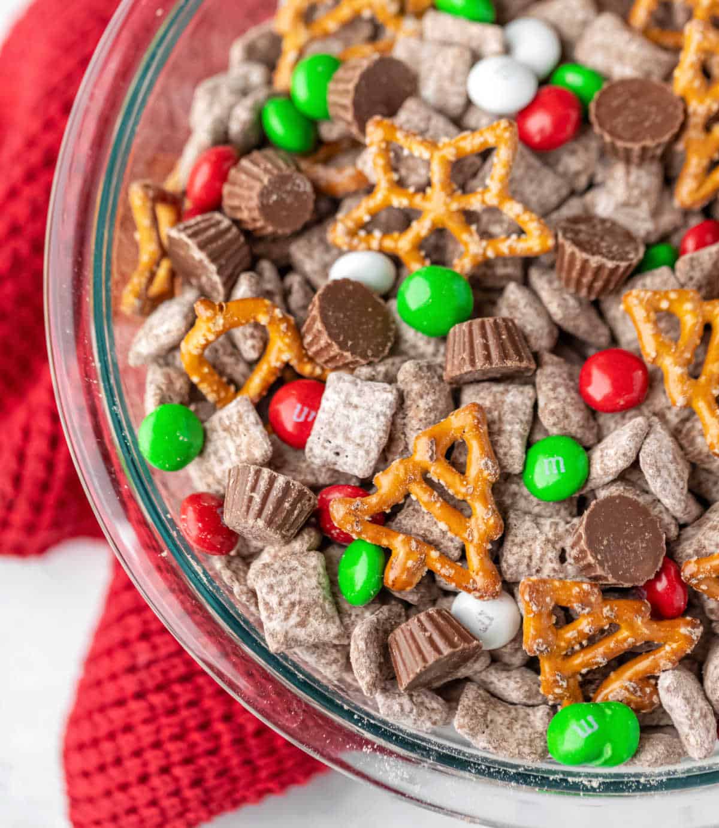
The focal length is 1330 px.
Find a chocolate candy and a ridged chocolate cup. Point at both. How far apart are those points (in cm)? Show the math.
Chocolate candy: at (618, 541), depth ≈ 23.5 cm
Ridged chocolate cup: at (486, 351), depth ≈ 24.4 cm
Gap in the image plane ≈ 4.1 cm
Depth gap = 24.4 - 23.5 = 0.9 cm
Straight-line distance = √(gap in the image plane² + depth gap²) = √(4.1² + 0.9²) = 4.2 cm
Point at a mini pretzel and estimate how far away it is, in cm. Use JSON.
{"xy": [441, 199], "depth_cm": 25.7}
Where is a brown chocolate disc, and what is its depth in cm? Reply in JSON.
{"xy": [347, 325], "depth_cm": 25.2}
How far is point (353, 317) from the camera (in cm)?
25.4
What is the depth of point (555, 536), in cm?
24.5
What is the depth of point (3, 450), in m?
0.30
